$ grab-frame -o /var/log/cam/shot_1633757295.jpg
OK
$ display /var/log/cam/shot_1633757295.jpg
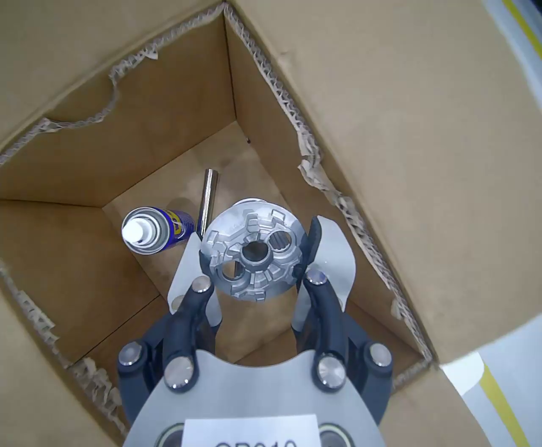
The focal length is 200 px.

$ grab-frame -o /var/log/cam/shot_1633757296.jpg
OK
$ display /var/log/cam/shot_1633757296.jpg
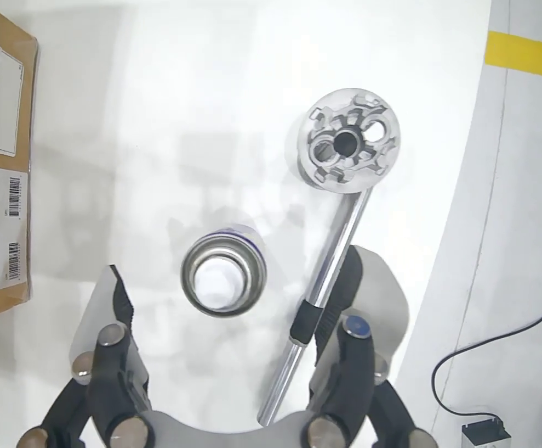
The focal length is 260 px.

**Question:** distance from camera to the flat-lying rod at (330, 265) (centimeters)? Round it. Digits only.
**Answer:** 21

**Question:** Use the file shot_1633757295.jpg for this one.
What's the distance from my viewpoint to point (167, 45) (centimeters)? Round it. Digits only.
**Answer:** 13

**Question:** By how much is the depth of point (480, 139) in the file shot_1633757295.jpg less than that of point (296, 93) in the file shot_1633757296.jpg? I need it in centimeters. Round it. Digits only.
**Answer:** 10

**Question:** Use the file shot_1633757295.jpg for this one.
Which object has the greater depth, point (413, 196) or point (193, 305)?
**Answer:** point (413, 196)

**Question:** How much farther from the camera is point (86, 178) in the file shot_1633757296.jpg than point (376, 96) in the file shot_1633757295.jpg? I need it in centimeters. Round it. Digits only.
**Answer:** 10

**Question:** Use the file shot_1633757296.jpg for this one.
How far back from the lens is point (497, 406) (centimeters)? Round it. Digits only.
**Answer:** 83

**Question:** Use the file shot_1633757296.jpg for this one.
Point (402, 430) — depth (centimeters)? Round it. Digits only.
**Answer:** 7

